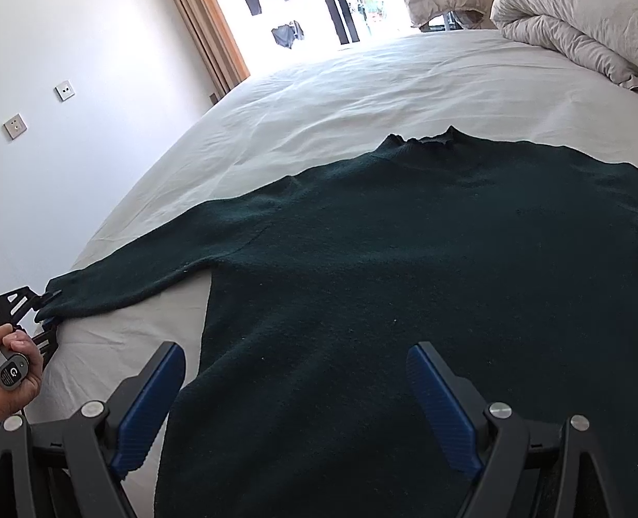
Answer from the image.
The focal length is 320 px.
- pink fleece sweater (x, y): Not in this picture
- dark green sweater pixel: x=423, y=286
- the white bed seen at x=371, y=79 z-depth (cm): 70.4
